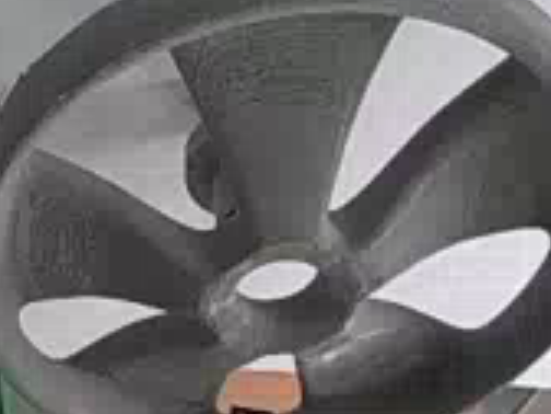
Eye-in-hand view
Who's farther from the camera here, the spot at pixel <411, 50> or the wheel at <283, 116>?
(A) the spot at pixel <411, 50> (B) the wheel at <283, 116>
Answer: A
i need the depth for the spot at pixel <162, 188>
(A) 51 cm (B) 33 cm (C) 79 cm
Answer: A
How far is the spot at pixel <329, 313> from where the picture was taken?
(A) 35 cm (B) 48 cm (C) 68 cm (D) 25 cm
Answer: A
Taking depth into account, what's the distance between the spot at pixel <329, 313> and the wheel at <283, 116>?
(A) 21 cm (B) 15 cm (C) 7 cm (D) 10 cm
Answer: D
I want to know how far the spot at pixel <155, 241> is from the camera.
(A) 54 cm (B) 32 cm
Answer: B
please estimate depth for the spot at pixel <434, 241>
(A) 23 cm (B) 34 cm
Answer: B
Need depth of the spot at pixel <37, 389> from the camera.
(A) 35 cm (B) 20 cm
Answer: A
What is the depth value of the spot at pixel <34, 257>?
(A) 33 cm (B) 144 cm (C) 302 cm (D) 69 cm
Answer: A
